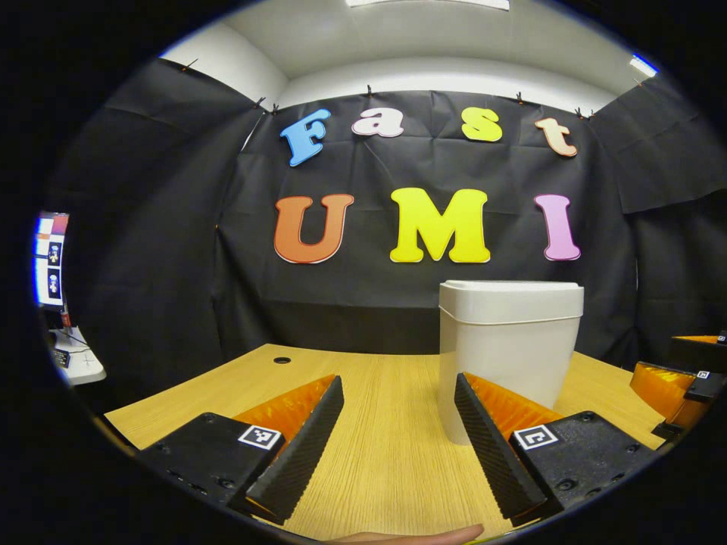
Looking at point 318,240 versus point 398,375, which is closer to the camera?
point 398,375

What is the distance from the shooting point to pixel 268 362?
616 millimetres

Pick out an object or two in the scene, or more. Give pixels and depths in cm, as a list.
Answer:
- counter (376, 453): 24.2 cm
- white garbage bin (507, 344): 22.1 cm

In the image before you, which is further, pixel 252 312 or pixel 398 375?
pixel 252 312

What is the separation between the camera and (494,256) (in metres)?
0.703

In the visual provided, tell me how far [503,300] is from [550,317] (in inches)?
2.74

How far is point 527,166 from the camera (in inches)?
26.91

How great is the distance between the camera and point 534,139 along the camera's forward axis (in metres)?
0.684

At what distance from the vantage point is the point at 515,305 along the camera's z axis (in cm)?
21.8

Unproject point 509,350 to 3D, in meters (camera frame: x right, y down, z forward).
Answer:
(0.159, 0.099, 0.221)

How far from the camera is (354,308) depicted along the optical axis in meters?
0.751

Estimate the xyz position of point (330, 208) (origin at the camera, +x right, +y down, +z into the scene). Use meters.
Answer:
(-0.119, -0.250, 0.811)

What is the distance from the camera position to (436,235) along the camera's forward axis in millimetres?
745

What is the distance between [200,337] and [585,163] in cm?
170.6

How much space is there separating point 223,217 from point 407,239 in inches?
28.46

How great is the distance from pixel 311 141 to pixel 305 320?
2.594ft

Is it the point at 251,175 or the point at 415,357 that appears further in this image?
the point at 251,175

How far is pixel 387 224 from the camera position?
0.778 meters
